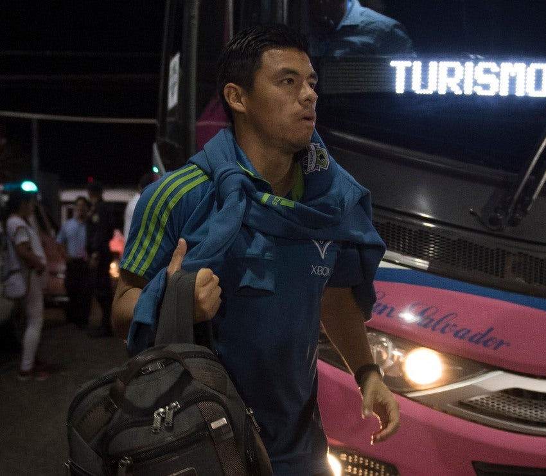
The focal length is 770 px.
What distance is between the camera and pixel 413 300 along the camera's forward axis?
105 inches

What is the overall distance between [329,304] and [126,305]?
61 cm

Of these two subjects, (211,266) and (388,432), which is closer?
(211,266)

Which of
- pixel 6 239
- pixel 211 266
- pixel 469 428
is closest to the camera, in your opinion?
pixel 211 266

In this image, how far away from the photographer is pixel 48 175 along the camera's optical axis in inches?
1136

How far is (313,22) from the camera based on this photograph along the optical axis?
129 inches

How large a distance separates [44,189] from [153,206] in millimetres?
25729

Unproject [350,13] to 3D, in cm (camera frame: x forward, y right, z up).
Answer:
(325, 33, 95)

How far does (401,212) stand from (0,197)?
623 cm

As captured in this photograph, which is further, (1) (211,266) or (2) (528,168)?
(2) (528,168)

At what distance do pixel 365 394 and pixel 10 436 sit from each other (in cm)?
367

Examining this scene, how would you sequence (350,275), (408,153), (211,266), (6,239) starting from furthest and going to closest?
1. (6,239)
2. (408,153)
3. (350,275)
4. (211,266)

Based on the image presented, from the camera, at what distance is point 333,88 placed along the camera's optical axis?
126 inches

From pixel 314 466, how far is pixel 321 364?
2.86 ft

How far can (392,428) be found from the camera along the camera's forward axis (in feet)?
6.50

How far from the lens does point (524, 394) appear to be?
101 inches

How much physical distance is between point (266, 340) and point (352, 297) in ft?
1.25

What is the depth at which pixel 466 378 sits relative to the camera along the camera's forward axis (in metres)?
2.60

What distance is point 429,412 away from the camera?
260 centimetres

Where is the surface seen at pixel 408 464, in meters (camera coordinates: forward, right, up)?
(2.57, 0.46, -0.76)

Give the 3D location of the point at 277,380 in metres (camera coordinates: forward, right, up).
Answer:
(1.80, 0.01, -0.33)

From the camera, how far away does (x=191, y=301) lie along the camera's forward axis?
1543 mm

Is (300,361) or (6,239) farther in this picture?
(6,239)
